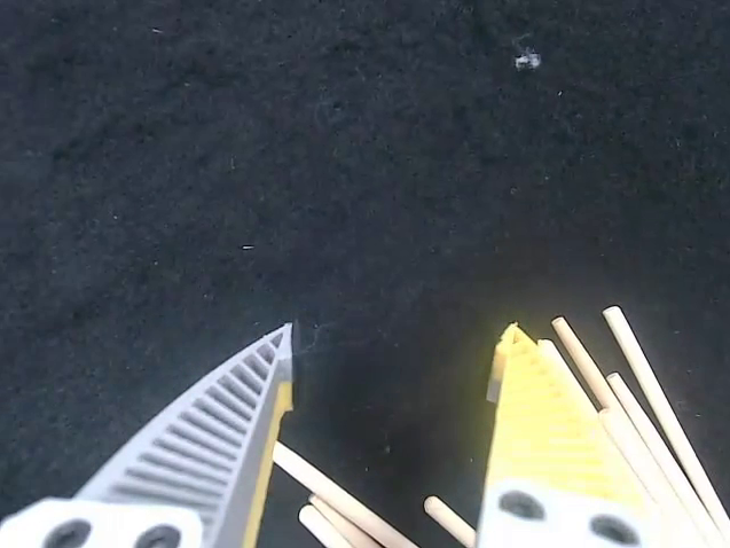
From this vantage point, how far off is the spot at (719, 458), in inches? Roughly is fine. About 7 inches.
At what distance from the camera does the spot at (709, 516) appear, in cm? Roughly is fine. About 19 centimetres.
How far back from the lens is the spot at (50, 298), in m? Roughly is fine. About 0.15 metres.
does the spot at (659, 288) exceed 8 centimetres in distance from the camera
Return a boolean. True
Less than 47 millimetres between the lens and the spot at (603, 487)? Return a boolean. False
